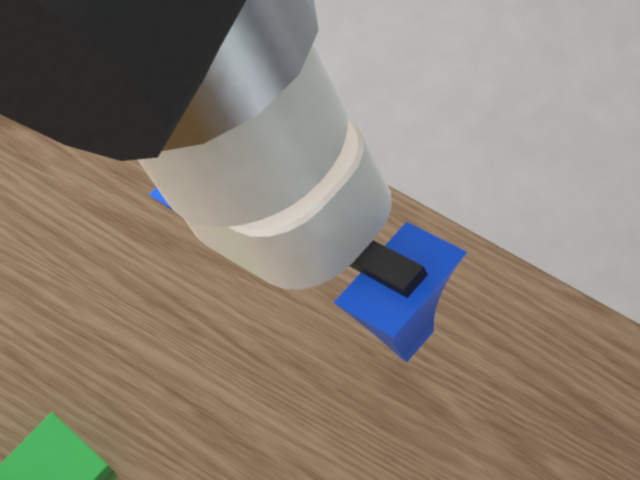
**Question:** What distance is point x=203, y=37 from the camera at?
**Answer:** 14.4 inches

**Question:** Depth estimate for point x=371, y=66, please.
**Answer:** 70.6 inches

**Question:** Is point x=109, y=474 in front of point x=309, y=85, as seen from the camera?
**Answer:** no

